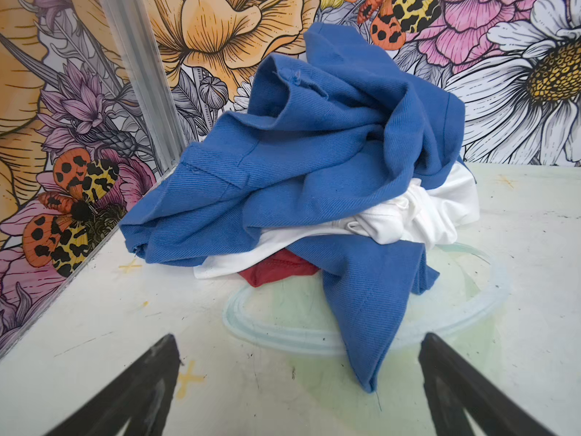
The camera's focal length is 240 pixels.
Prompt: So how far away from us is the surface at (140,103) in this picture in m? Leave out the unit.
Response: 0.406

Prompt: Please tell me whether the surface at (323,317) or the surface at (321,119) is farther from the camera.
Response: surface at (323,317)

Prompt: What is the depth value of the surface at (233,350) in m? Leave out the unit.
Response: 0.199

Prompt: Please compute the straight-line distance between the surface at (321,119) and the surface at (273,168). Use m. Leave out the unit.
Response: 0.051

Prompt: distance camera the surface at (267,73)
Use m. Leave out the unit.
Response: 0.188

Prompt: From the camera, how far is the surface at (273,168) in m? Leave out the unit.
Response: 0.192

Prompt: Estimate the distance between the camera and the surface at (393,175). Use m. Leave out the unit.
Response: 0.175

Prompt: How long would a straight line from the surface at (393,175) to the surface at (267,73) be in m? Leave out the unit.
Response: 0.120

